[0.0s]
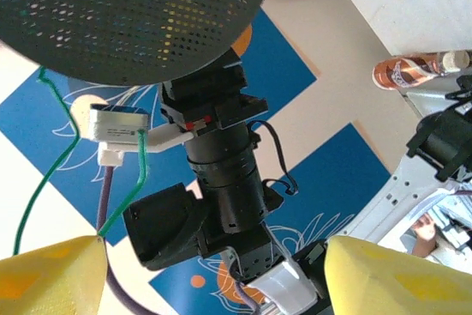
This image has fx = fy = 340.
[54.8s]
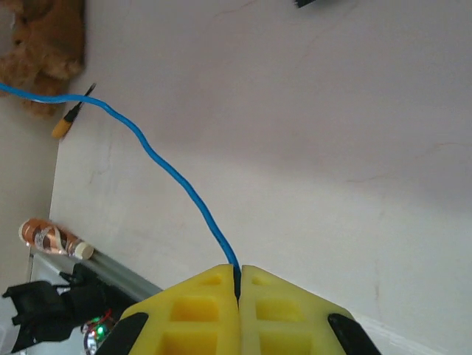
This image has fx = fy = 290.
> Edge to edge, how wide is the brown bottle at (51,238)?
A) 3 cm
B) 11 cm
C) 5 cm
C
